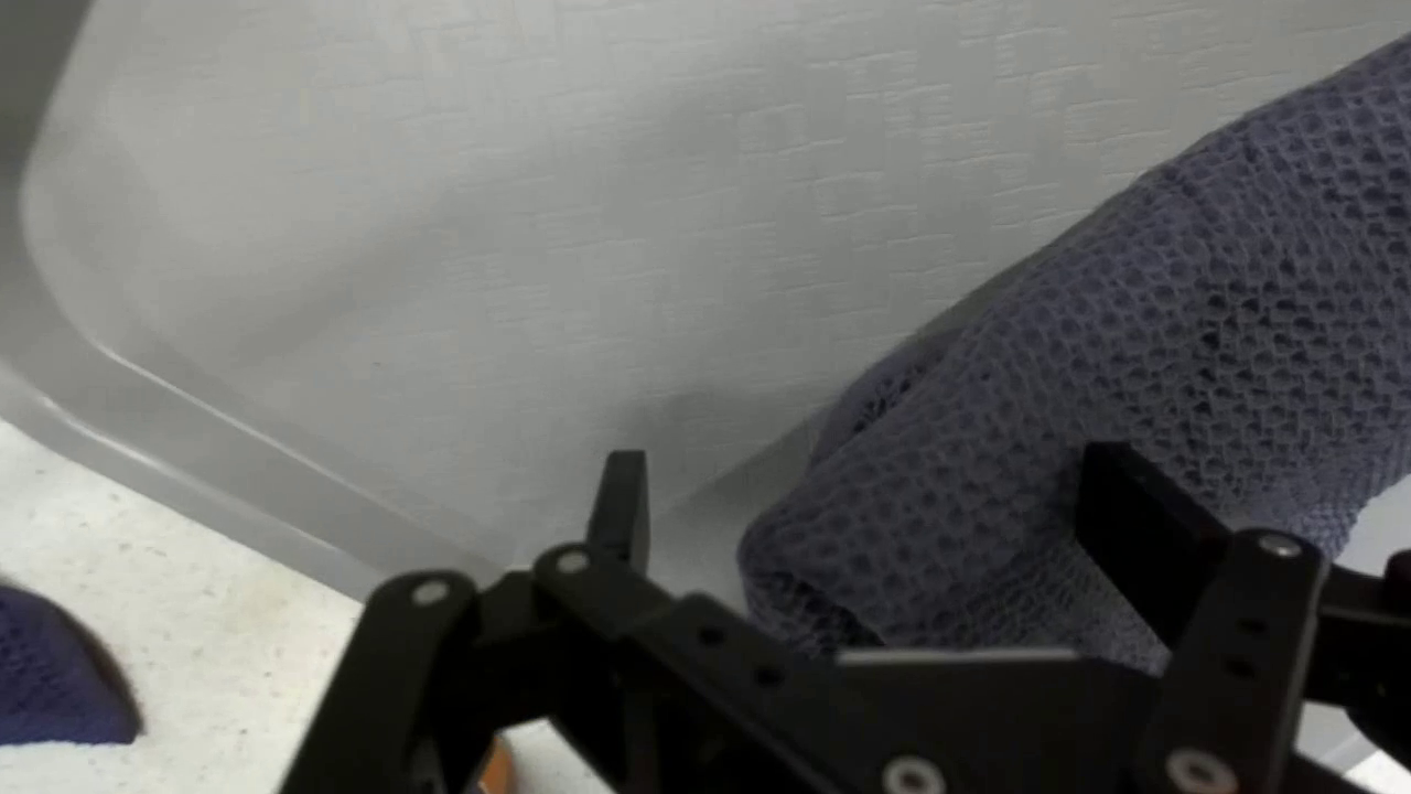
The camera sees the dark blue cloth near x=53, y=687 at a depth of 227 millimeters.
